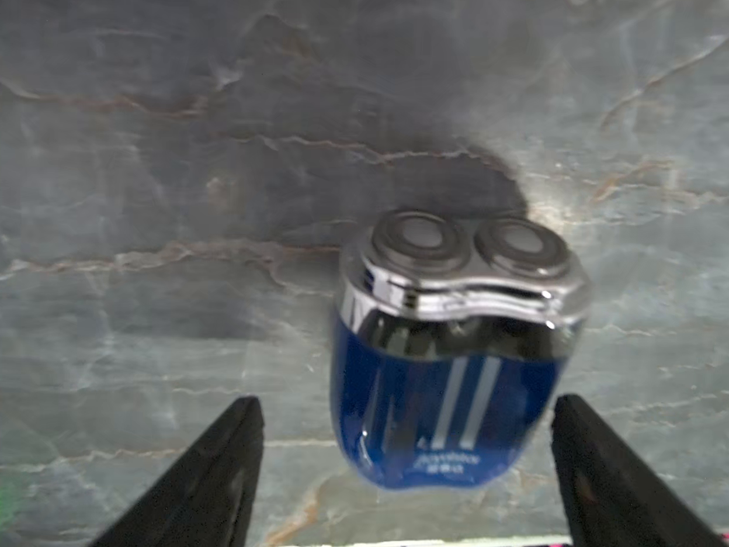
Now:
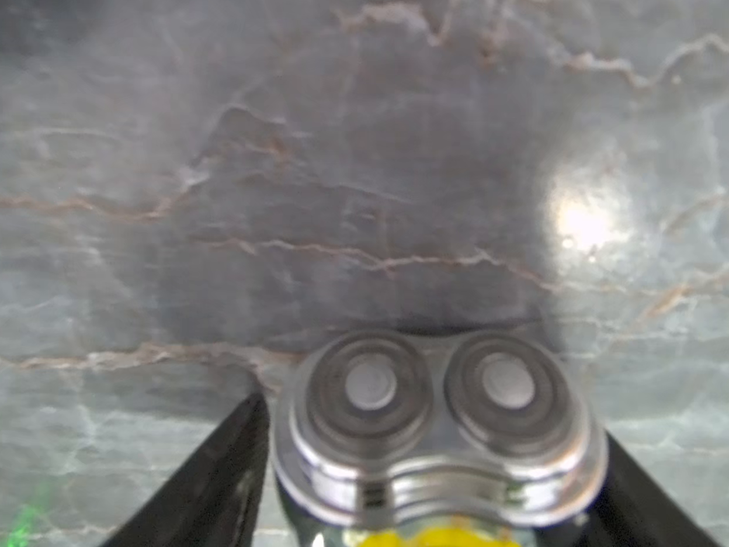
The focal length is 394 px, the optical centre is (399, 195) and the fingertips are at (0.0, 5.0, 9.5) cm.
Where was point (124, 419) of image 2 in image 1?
[143, 325]
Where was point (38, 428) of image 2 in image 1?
[57, 339]
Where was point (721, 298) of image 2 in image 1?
[643, 186]
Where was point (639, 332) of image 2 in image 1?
[584, 219]
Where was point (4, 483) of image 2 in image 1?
[14, 406]
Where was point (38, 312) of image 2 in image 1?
[73, 212]
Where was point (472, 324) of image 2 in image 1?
[454, 213]
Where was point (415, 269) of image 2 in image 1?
[408, 162]
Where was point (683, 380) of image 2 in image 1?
[620, 263]
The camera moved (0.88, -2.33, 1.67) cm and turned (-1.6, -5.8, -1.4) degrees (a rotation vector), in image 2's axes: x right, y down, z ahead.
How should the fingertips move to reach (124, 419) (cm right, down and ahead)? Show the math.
In image 1: (143, 325)
Lens distortion: small
Corrected for the turn = (143, 325) rotated by (1.6, 5.8, 1.4) degrees = (195, 300)
Parallax in y = 300 - 419 = -119 px
Pixels from centre = 300 - 195 = 105 px
Depth = (focal length * move down - pixels from centre * move ahead) / parallax = (394 * (-2.33) - 105 * 1.67) / (-119) = (-918.02 - 175.35) / (-119) = -1093.37 / (-119) = 9.2 cm
Right of the camera: about -6.4 cm
Down from the camera: about 4.9 cm
From the fingertips = (right, down, depth) - fingertips = (-6.4, 4.9, 9.2) - (0.0, 5.0, 9.5) = (-6.4, -0.1, -0.3) cm
Between the fingers? no
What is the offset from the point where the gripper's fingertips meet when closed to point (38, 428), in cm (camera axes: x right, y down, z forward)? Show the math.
In image 1: (57, 339)
Lens distortion: small
Corrected for the turn = (57, 339) rotated by (1.6, 5.8, 1.4) degrees = (121, 309)
Parallax in y = 309 - 428 = -119 px
Pixels from centre = 309 - 195 = 114 px
Depth = (focal length * move down - pixels from centre * move ahead) / parallax = (394 * (-2.33) - 114 * 1.67) / (-119) = (-918.02 - 190.38) / (-119) = -1108.4 / (-119) = 9.3 cm
Right of the camera: about -8.6 cm
Down from the camera: about 5.2 cm
From the fingertips = (right, down, depth) - fingertips = (-8.6, 5.2, 9.3) - (0.0, 5.0, 9.5) = (-8.6, 0.2, -0.2) cm
Between the fingers? no
